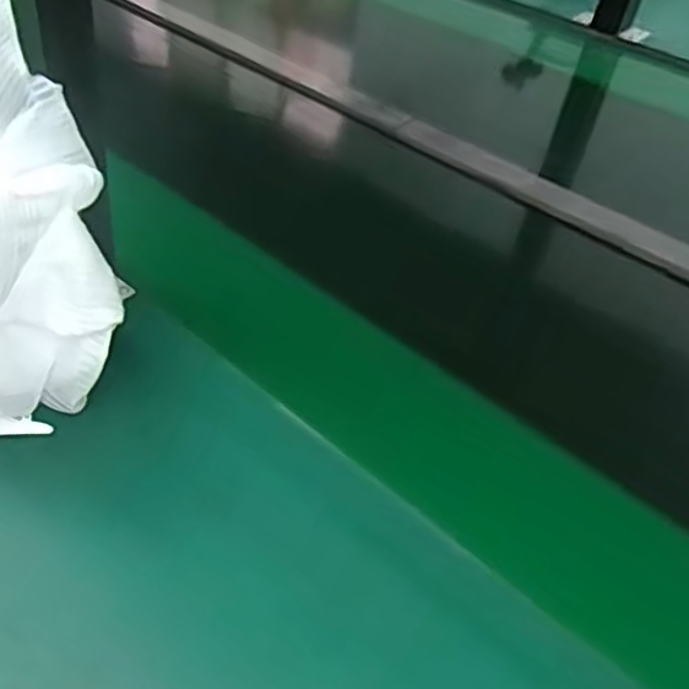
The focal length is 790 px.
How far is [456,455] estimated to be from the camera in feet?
2.371

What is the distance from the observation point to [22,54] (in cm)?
53.3

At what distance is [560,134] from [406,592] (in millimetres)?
970

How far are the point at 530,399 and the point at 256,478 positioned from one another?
117.4cm

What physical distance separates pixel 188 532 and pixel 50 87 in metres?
0.322

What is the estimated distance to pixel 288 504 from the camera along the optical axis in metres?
0.529

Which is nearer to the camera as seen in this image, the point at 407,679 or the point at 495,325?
the point at 407,679

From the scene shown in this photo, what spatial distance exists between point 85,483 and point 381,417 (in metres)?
0.293

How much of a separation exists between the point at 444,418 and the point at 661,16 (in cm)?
104.1

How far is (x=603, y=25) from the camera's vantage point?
1.184m

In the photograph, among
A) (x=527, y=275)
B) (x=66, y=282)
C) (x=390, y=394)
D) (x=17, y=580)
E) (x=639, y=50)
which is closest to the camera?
(x=17, y=580)

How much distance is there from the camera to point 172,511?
51.2 centimetres

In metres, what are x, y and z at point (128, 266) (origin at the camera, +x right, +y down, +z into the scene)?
(-0.190, -0.067, 0.677)

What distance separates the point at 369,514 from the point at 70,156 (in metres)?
0.332

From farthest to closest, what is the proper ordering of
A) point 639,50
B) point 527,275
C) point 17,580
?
point 527,275 → point 639,50 → point 17,580

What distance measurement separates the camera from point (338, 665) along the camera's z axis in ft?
1.535

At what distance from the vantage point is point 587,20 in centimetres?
121.1

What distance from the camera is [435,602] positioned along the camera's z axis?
498mm

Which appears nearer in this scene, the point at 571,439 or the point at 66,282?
the point at 66,282

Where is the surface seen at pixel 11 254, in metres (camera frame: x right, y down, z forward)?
(-0.196, -0.053, 0.443)

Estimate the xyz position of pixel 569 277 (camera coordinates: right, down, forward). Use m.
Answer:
(0.408, -0.116, 1.584)

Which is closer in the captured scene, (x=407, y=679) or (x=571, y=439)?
(x=407, y=679)

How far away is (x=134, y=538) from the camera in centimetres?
49.4
